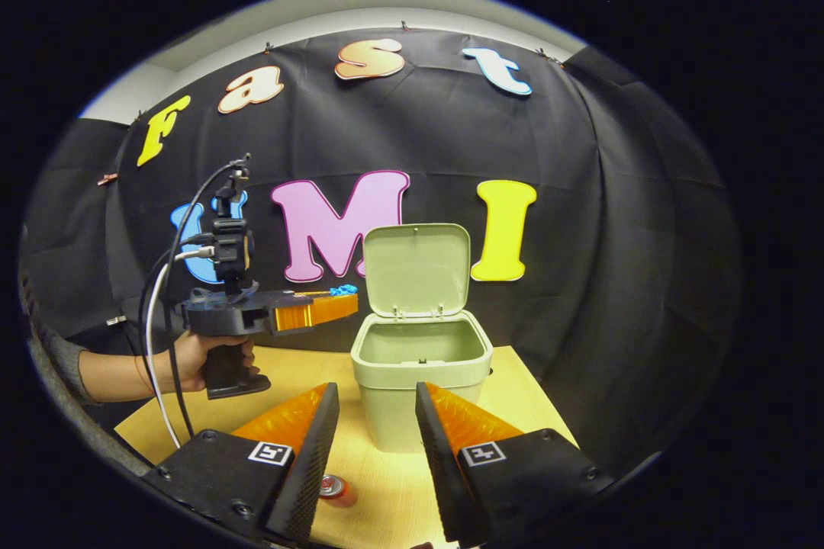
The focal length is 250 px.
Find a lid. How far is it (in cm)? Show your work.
Position in the image: (416, 254)
Edge pixels: (365, 270), (469, 270)
Size in the image = 469 - 365 = 104 px
Physical size ≈ 19.1 cm
Distance from the camera = focal length * physical size / size in the image = 250 * 19.1 / 104 = 45.9 cm
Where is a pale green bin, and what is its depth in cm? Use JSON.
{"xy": [420, 341], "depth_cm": 50.1}
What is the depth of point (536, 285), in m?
0.599
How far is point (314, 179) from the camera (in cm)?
54.9
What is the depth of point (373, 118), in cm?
47.9
